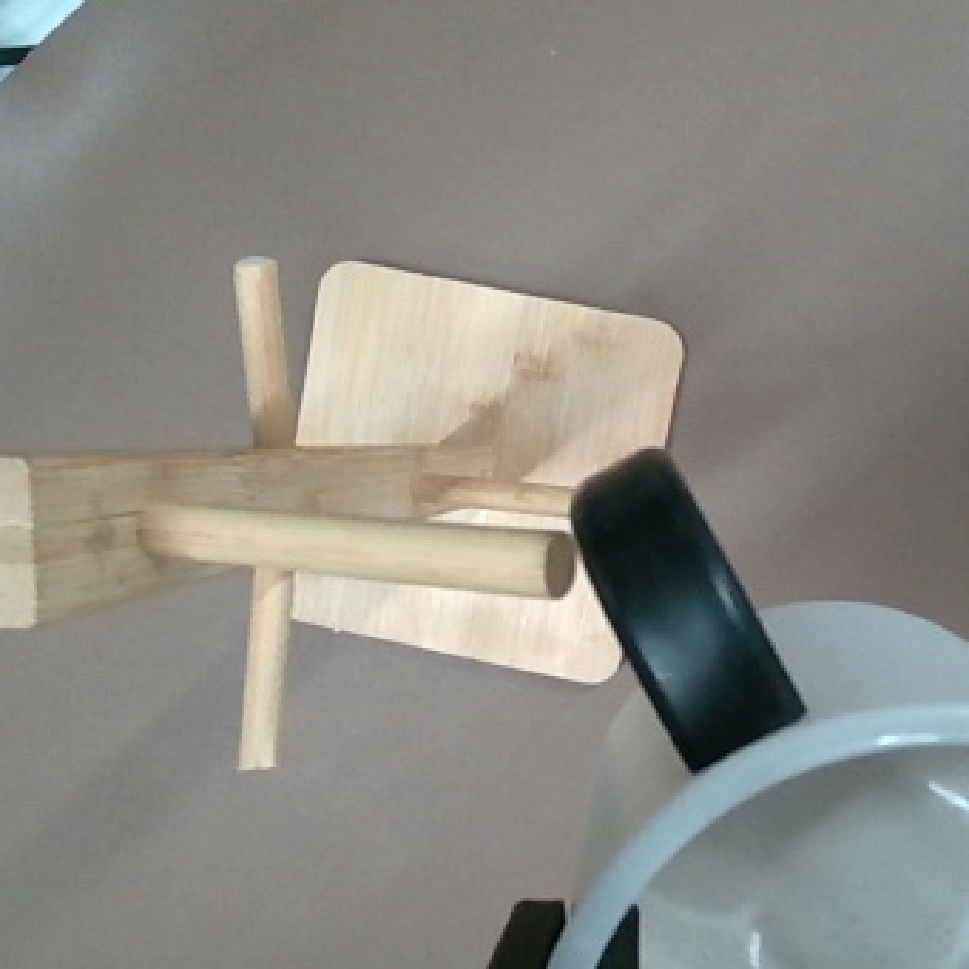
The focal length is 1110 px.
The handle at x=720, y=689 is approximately 15 millimeters in width.
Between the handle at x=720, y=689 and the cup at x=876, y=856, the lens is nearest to the handle.
